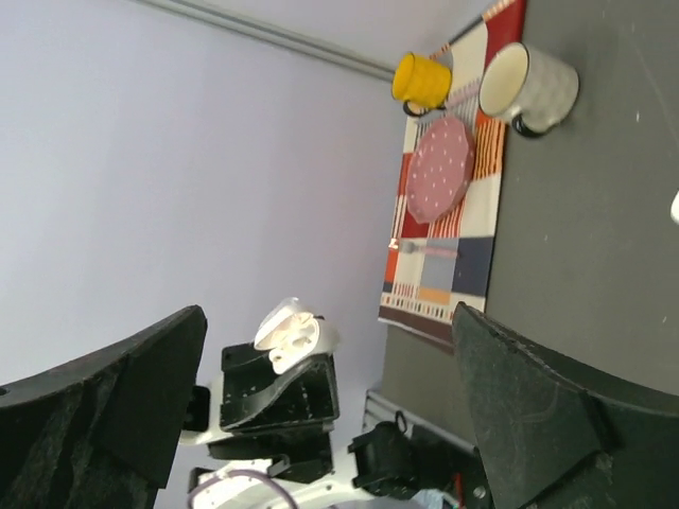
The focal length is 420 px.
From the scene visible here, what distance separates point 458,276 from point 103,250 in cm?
62.9

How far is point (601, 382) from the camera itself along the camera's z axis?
83 mm

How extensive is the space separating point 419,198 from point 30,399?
2.575ft

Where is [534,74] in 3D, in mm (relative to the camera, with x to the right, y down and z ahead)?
(224, -211, 474)

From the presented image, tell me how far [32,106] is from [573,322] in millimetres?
920

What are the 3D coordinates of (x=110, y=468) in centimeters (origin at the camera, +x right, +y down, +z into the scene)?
(-4.8, 4.4, 8.6)

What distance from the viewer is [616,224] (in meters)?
0.433

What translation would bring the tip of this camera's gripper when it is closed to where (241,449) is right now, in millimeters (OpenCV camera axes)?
(-98, 178, 279)

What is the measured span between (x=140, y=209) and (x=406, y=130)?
22.26 inches

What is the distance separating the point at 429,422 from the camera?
690 millimetres

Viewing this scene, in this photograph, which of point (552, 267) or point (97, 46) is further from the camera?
point (97, 46)

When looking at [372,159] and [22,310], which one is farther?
[372,159]

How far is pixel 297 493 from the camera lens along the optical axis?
0.552 metres

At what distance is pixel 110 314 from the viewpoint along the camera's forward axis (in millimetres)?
748

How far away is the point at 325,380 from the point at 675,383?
12.11 inches

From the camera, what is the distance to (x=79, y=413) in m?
0.075

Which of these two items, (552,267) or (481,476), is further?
(481,476)

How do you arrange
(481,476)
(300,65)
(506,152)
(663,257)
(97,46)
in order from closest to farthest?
(663,257)
(481,476)
(506,152)
(97,46)
(300,65)

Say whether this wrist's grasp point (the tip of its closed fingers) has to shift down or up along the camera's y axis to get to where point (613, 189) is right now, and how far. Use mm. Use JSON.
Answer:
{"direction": "up", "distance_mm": 94}

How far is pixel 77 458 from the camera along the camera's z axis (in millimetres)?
75

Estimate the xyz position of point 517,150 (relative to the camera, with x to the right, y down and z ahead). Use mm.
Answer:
(255, -155, 592)

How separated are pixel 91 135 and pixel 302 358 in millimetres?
697

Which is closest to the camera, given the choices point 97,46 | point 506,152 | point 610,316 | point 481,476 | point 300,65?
point 610,316

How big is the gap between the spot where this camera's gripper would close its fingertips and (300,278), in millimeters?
725

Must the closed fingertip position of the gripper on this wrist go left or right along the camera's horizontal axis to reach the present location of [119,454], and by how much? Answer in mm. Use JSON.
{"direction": "left", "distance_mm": 44}

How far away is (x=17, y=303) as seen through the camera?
0.701 meters

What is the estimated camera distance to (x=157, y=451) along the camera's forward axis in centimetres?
10.9
